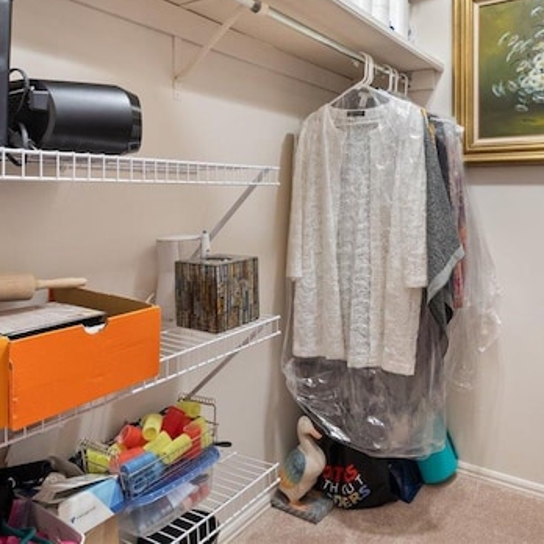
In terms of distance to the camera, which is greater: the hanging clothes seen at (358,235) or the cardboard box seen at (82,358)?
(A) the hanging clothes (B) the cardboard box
A

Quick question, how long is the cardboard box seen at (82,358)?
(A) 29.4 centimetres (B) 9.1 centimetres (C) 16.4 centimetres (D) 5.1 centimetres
A

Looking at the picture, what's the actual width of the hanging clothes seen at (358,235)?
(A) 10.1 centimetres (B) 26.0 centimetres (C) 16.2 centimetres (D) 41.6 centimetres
D

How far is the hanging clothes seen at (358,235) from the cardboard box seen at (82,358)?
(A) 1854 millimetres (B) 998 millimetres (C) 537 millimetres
B

